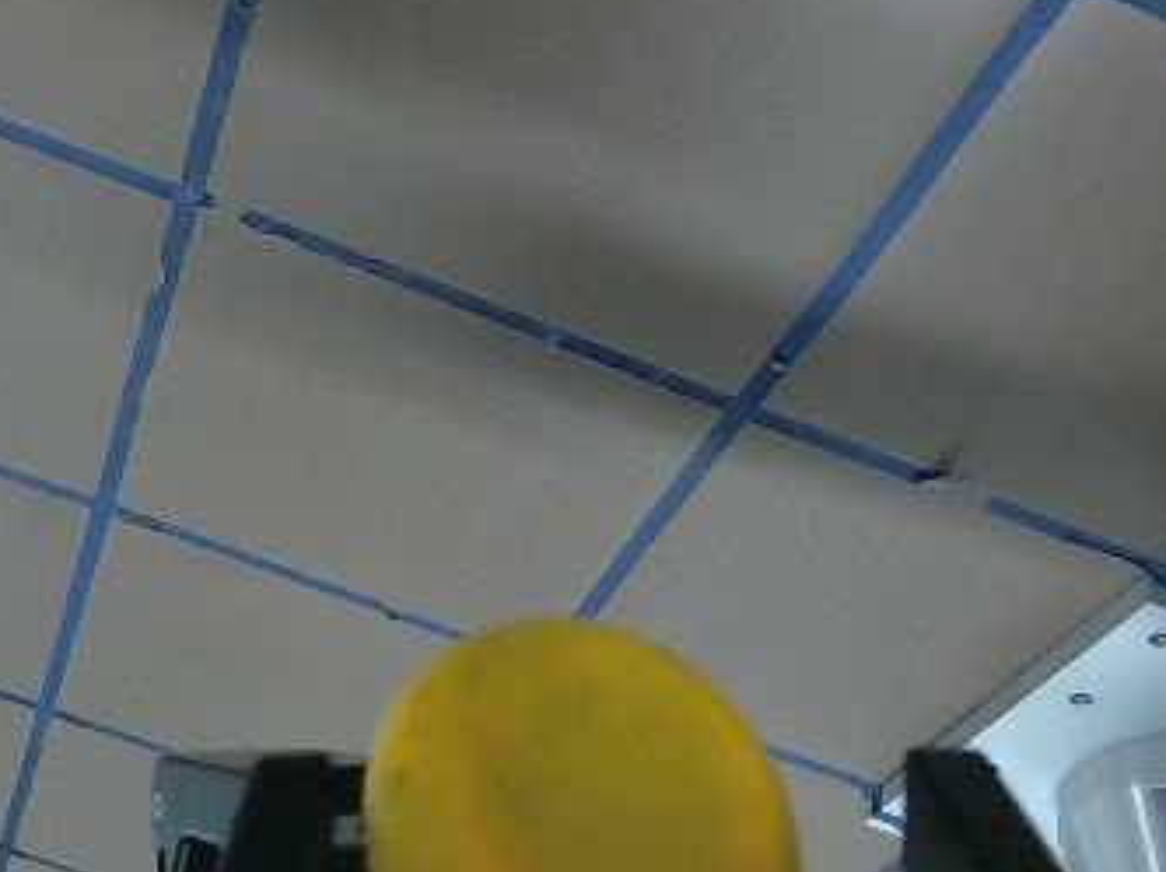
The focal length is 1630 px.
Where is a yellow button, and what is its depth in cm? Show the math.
Location: (583, 842)
Edge pixels: (369, 849), (796, 849)
Size in pixels = 796 − 369 = 427 px
Physical size ≈ 4.9 cm
Distance from the camera = focal length × physical size ÷ size in pixels = 1630 × 4.9 ÷ 427 = 18.7 cm
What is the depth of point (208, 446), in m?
0.760
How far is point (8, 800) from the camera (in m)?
1.093
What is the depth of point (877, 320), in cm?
61.7
